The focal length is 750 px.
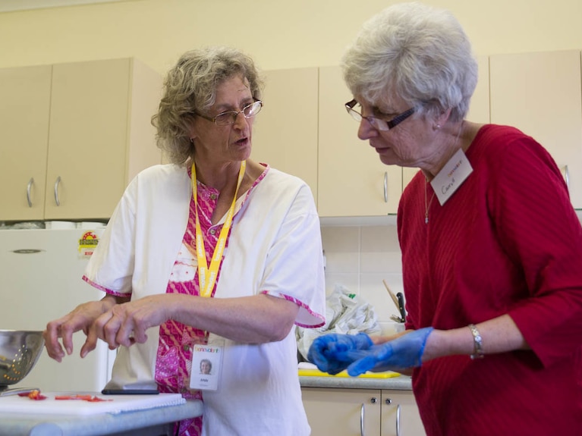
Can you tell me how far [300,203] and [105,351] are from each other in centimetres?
170

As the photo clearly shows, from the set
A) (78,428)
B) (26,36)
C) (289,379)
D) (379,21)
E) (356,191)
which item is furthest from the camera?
(26,36)

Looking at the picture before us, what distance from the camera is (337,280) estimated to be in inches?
137

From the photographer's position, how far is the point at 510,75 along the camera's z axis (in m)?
3.08

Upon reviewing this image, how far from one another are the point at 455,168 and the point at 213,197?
1.99ft

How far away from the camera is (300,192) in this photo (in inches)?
61.9

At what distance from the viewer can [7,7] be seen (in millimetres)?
4047

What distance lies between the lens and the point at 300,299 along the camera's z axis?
4.67ft

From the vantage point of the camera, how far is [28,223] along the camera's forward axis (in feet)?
11.0

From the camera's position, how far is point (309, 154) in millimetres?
3219

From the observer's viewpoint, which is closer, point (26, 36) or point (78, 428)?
point (78, 428)

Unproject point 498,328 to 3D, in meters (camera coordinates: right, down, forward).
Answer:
(0.29, 0.15, 1.05)

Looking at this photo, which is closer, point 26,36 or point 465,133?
point 465,133

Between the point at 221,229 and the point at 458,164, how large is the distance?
0.55 meters

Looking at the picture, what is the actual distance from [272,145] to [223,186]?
162 cm

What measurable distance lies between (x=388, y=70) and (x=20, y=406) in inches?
30.3

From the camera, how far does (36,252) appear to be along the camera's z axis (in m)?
3.12

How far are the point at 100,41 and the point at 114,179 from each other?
104 centimetres

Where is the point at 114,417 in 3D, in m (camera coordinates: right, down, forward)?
(-0.26, 0.30, 1.11)

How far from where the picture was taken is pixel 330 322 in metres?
3.15

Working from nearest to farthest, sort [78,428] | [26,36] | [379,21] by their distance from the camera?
[78,428] → [379,21] → [26,36]

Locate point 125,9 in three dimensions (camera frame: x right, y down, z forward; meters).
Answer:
(-0.87, -1.09, 3.91)

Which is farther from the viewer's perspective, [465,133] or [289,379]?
[289,379]
